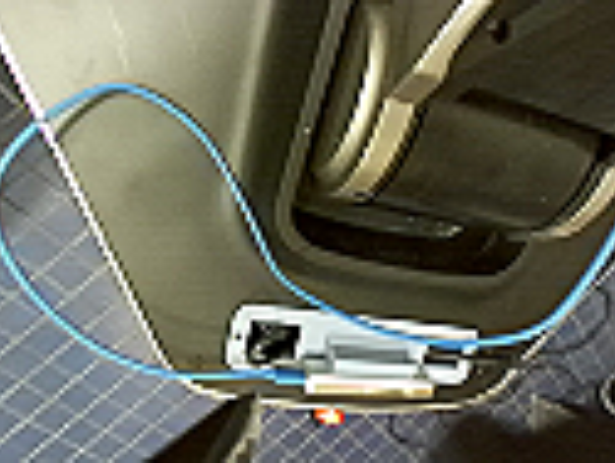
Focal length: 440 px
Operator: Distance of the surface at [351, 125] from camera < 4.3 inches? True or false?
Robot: False.
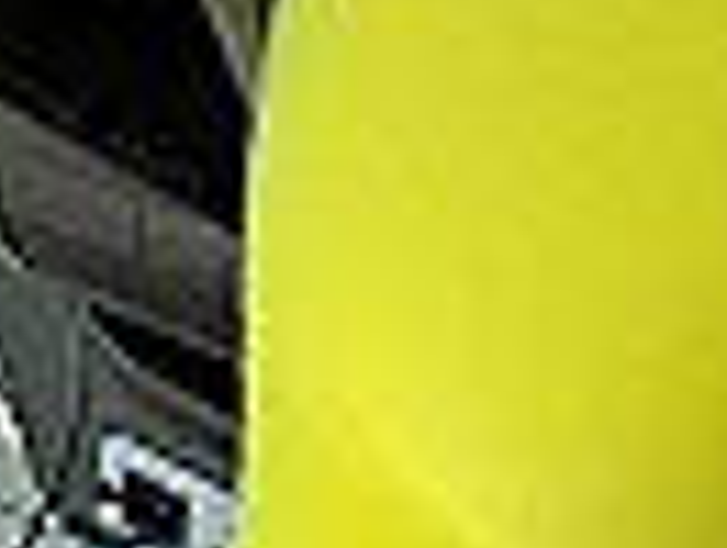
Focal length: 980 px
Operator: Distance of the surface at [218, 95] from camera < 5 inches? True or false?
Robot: False.
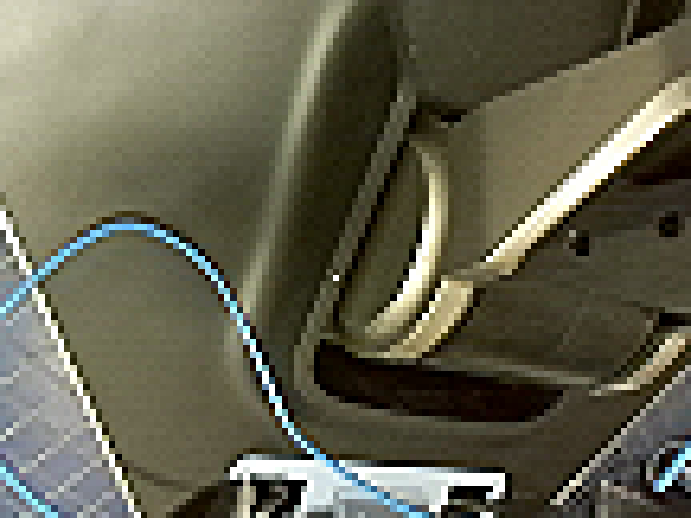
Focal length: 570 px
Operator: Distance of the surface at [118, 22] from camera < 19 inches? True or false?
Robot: True.
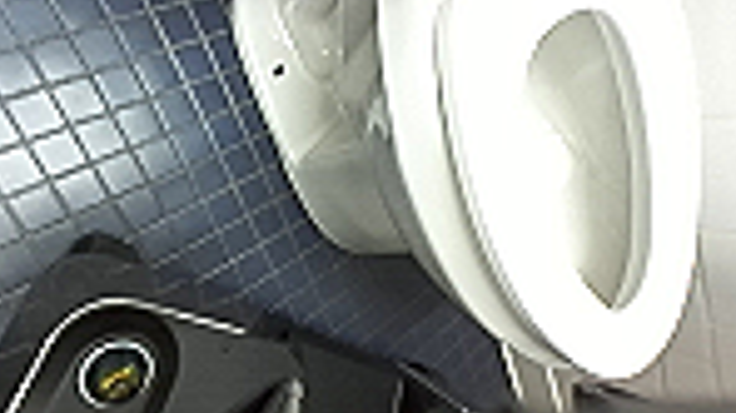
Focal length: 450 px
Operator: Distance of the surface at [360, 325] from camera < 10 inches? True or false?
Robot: False.
